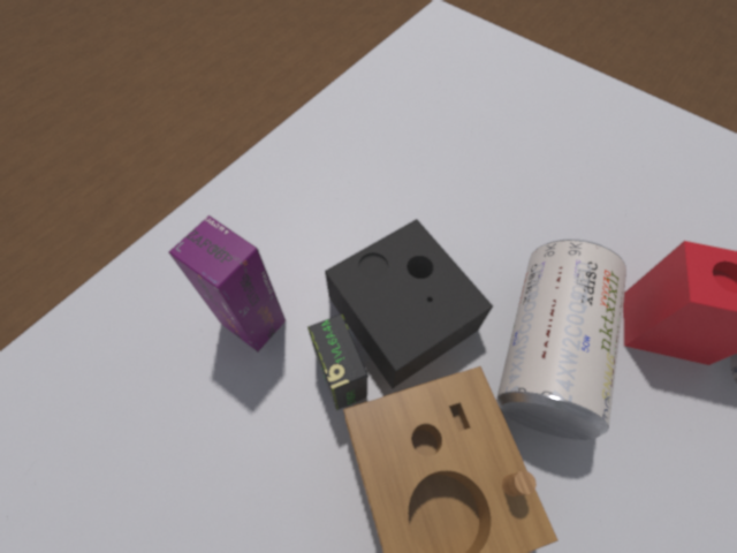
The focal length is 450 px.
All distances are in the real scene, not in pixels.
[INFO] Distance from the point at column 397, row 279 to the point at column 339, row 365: 0.077 meters
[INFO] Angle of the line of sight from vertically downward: 28°
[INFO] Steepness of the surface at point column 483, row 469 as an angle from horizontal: 0°
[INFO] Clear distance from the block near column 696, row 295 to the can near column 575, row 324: 0.018 meters
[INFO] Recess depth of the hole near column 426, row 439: 0.022 meters
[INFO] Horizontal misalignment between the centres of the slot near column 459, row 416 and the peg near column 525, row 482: 0.046 meters
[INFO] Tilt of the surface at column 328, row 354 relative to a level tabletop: 0°
